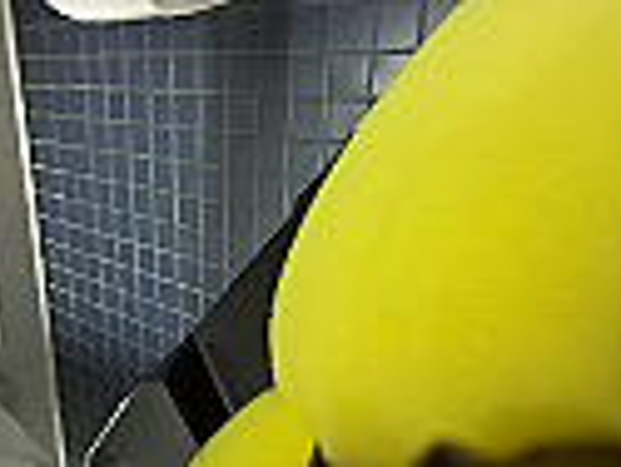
The spot at (x=335, y=81) nearer to the lens than the blue floor tiles located at (x=151, y=161)?
[A] Yes
[B] No
Answer: [A]
Tell which is farther away: the spot at (x=116, y=156) or the spot at (x=231, y=399).
[A] the spot at (x=116, y=156)
[B] the spot at (x=231, y=399)
Answer: [A]
Between the spot at (x=211, y=265) and the spot at (x=270, y=86), which is at greater depth?
[A] the spot at (x=211, y=265)
[B] the spot at (x=270, y=86)
Answer: [A]
What's the z-distance of the spot at (x=131, y=151) from the camera?
[A] 37.9cm
[B] 72.9cm
Answer: [B]
How far off is the spot at (x=394, y=67) from whoever took this picture?
[A] 48.5cm
[B] 121.4cm
[C] 76.7cm
[D] 30.7cm
Answer: [A]
Please estimate how far the blue floor tiles located at (x=151, y=161) lies from the spot at (x=211, y=265).
[A] 19.9cm
[B] 11.1cm
Answer: [A]
